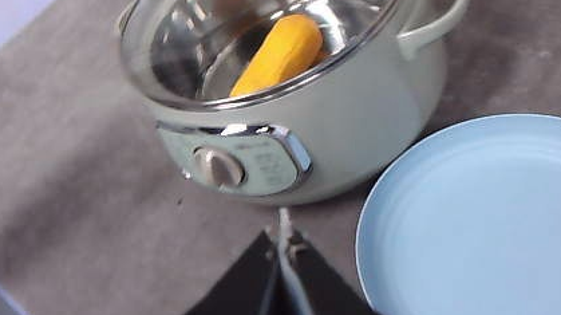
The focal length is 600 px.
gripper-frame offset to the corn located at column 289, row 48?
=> Right: 0.8 cm; down: 4.7 cm; forward: 36.7 cm.
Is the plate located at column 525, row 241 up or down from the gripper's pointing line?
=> Down.
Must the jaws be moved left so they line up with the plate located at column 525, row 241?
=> Nope.
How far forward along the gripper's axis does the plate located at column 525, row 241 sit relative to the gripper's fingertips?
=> 22.9 cm.
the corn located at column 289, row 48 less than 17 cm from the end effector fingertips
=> Nope.
